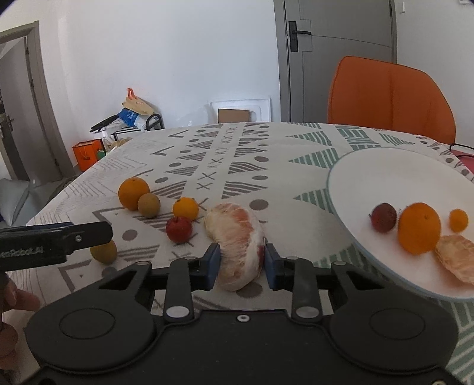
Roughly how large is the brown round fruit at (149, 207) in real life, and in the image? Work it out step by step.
True span ≈ 2.6 cm
Edges: (149, 192), (149, 218)
Span in pixels = 218 − 192 = 26 px
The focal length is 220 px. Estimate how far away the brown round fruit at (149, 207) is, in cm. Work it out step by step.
Distance from the camera = focal length × true span ÷ span in pixels = 220 × 2.6 ÷ 26 = 22.0 cm
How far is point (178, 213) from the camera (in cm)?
20.4
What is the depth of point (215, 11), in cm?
115.7
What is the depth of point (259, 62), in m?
1.36
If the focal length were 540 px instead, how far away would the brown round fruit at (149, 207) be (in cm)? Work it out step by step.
Distance from the camera = focal length × true span ÷ span in pixels = 540 × 2.6 ÷ 26 = 54.0 cm
